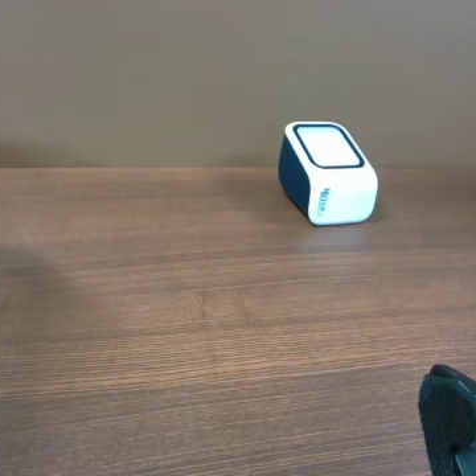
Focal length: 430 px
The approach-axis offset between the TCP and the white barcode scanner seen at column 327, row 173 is 392 millimeters.
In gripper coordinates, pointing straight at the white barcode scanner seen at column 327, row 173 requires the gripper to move down.
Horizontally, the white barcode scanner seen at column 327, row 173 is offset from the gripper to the right.
